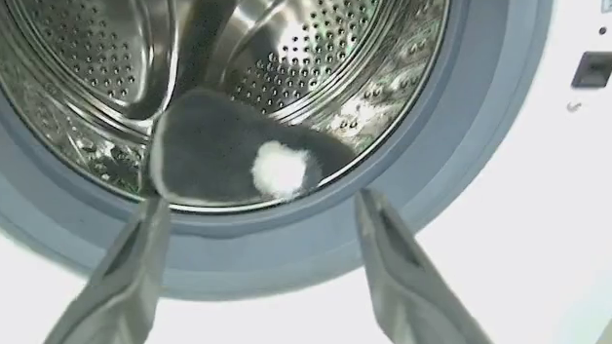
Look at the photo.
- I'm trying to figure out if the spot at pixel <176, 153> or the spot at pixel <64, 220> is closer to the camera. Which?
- the spot at pixel <64, 220>
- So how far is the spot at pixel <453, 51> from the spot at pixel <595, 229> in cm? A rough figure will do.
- 16 cm
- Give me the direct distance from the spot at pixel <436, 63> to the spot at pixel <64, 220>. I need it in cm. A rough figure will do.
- 26 cm
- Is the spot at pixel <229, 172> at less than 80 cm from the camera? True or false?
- true
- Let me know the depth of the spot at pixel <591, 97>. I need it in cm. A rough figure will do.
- 30 cm
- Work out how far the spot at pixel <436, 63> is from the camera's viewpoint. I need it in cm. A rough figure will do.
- 32 cm
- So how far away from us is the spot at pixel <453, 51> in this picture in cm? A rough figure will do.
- 31 cm
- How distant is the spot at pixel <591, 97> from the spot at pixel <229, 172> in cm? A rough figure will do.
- 28 cm
